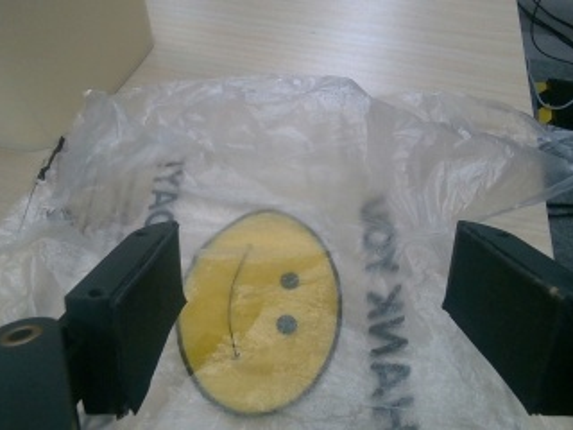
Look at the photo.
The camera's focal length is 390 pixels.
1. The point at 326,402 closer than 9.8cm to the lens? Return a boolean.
False
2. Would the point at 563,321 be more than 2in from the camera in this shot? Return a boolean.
True
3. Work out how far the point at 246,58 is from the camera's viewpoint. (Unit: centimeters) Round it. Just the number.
29
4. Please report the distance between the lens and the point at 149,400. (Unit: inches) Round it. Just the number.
6
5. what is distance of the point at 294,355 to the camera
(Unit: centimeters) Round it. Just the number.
16
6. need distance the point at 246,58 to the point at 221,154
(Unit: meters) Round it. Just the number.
0.10
